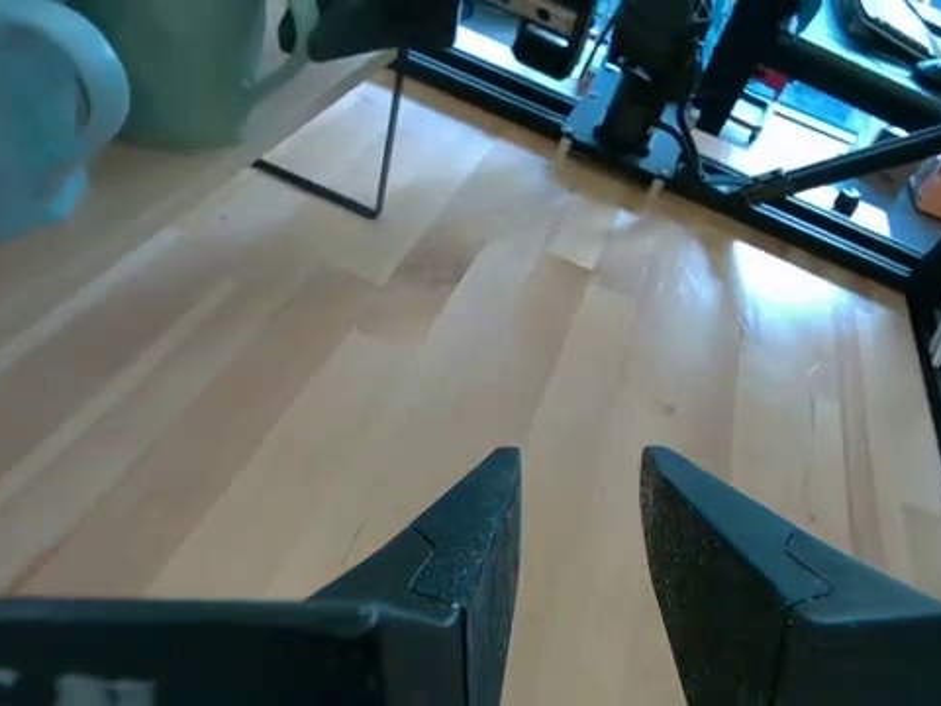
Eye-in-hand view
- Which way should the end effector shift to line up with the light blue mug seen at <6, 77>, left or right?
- left
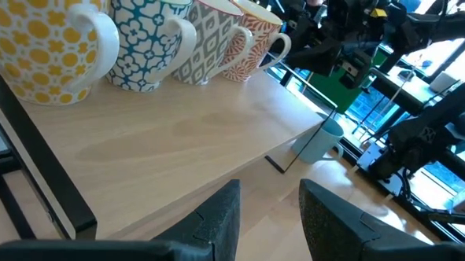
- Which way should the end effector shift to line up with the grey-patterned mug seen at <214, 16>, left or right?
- left
